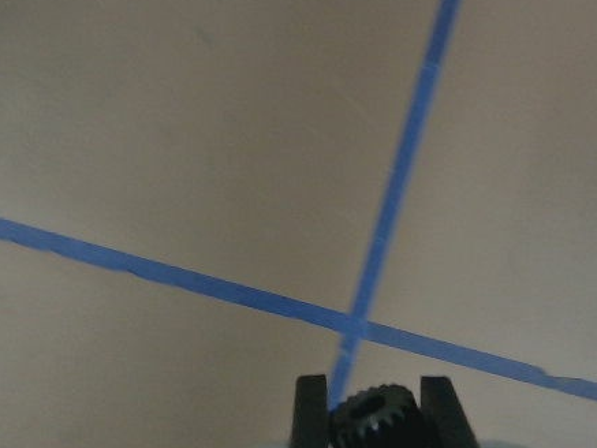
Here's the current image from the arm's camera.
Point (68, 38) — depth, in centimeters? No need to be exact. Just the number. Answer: 29
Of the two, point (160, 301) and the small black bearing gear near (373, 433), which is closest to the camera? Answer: small black bearing gear near (373, 433)
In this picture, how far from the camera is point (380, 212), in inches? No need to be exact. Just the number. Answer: 13
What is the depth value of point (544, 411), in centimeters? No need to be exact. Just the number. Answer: 35
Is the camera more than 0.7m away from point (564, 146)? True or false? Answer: false
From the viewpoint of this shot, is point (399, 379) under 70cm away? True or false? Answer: true
